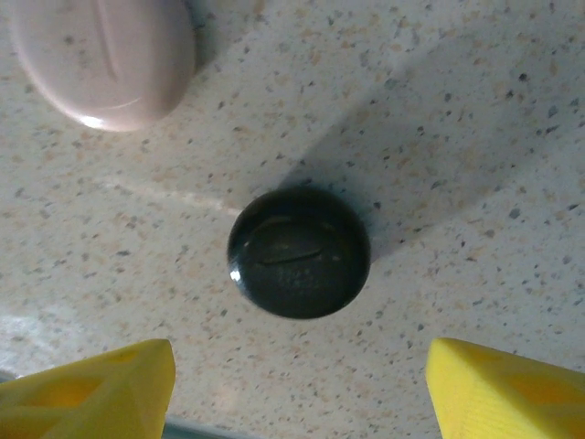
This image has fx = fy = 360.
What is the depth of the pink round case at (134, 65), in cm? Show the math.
Actual size ~ 4.8 cm
Edges: (22, 65), (196, 65)
Size in pixels = 196 - 22 = 174 px
Depth = focal length * actual size / size in pixels = 360 * 4.8 / 174 = 9.9 cm
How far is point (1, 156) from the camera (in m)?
0.132
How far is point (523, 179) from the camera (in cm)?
11.6
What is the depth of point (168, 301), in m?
0.154
